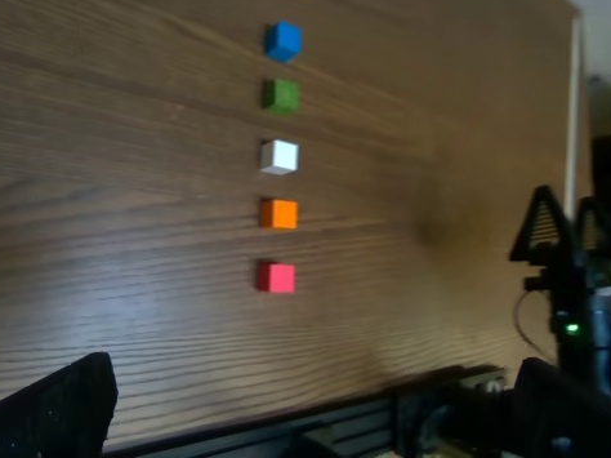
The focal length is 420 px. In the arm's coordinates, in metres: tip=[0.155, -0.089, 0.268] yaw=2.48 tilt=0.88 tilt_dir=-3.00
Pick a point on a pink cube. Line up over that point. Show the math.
Pink cube: pixel (276, 272)
Going straight down, the gripper lands at: (92, 304)
Gap right in the image ~ 0.155 m
Gap up in the image ~ 0.028 m
Image right, in the arm's axes = (cos(yaw), sin(yaw)) = (cos(2.48), sin(2.48)) = (-0.789, 0.614)
Image up, in the arm's axes = (-sin(yaw), cos(yaw)) = (-0.614, -0.789)
Move = gap right * image right + gap up * image up = 0.155 * (-0.789, 0.614) + 0.028 * (-0.614, -0.789) = (-0.139, 0.073) m
Target = tip + move = (0.155, -0.089) + (-0.139, 0.073) = (0.016, -0.016) m
Length of the move = sqrt((-0.139)**2 + 0.073**2) = 0.157 m
Lined up already (within 0.02 m)? 0.157 >= 0.02, so no
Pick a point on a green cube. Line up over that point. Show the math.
Green cube: pixel (280, 89)
Going straight down, the gripper lands at: (92, 304)
Gap right in the image ~ 0.150 m
Gap up in the image ~ 0.208 m
Image right, in the arm's axes = (cos(yaw), sin(yaw)) = (cos(2.48), sin(2.48)) = (-0.789, 0.614)
Image up, in the arm's axes = (-sin(yaw), cos(yaw)) = (-0.614, -0.789)
Move = gap right * image right + gap up * image up = 0.150 * (-0.789, 0.614) + 0.208 * (-0.614, -0.789) = (-0.246, -0.072) m
Target = tip + move = (0.155, -0.089) + (-0.246, -0.072) = (-0.091, -0.161) m
Length of the move = sqrt((-0.246)**2 + (-0.072)**2) = 0.256 m
Lined up already (within 0.02 m)? 0.256 >= 0.02, so no
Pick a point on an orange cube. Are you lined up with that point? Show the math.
Orange cube: pixel (280, 210)
Going straight down, the gripper lands at: (92, 304)
Gap right in the image ~ 0.156 m
Gap up in the image ~ 0.087 m
Image right, in the arm's axes = (cos(yaw), sin(yaw)) = (cos(2.48), sin(2.48)) = (-0.789, 0.614)
Image up, in the arm's axes = (-sin(yaw), cos(yaw)) = (-0.614, -0.789)
Move = gap right * image right + gap up * image up = 0.156 * (-0.789, 0.614) + 0.087 * (-0.614, -0.789) = (-0.177, 0.027) m
Target = tip + move = (0.155, -0.089) + (-0.177, 0.027) = (-0.022, -0.062) m
Length of the move = sqrt((-0.177)**2 + 0.027**2) = 0.179 m
Lined up (within 0.02 m)? 0.179 >= 0.02, so no
